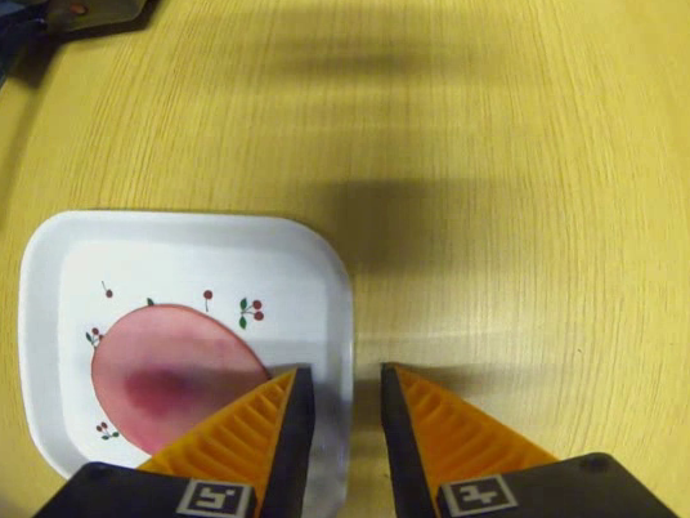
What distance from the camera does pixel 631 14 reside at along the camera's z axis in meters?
0.17

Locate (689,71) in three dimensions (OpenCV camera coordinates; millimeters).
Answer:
(214, -118, 159)

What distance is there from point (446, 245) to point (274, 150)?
0.278 ft

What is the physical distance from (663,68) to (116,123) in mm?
309

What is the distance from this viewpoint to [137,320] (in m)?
0.16

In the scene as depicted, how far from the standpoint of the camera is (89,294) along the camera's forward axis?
166 mm

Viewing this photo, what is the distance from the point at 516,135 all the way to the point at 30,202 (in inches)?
9.79

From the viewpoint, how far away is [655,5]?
16.4cm

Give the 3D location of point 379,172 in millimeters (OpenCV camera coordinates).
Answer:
(14, -40, 166)

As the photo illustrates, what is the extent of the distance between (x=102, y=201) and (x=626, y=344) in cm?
25.2

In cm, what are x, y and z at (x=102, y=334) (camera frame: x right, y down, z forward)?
(-10.9, 4.4, 16.3)

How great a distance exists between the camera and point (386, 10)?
177 mm

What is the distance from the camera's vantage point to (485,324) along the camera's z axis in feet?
0.51

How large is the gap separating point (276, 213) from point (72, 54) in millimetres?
185

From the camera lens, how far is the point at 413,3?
176 millimetres

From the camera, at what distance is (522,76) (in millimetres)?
167

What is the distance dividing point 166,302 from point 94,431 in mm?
92

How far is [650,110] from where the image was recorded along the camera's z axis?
0.16m
